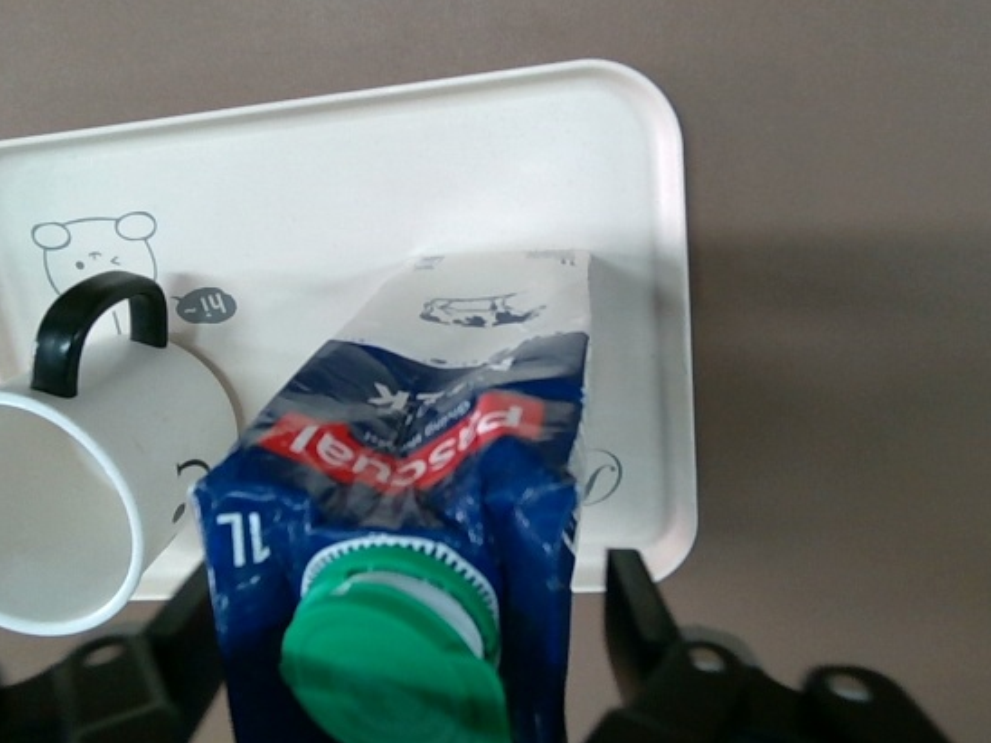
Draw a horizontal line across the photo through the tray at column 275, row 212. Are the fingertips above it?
Nope.
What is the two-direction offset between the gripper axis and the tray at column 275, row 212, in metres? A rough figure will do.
0.07 m left, then 0.09 m up.
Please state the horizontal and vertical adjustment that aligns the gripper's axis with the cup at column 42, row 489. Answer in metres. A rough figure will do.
0.17 m left, then 0.03 m down.
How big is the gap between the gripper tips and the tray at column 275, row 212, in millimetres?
179 mm.
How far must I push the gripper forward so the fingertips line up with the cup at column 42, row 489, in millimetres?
128 mm.
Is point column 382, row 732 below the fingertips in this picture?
Yep.
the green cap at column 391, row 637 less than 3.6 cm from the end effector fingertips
Nope.
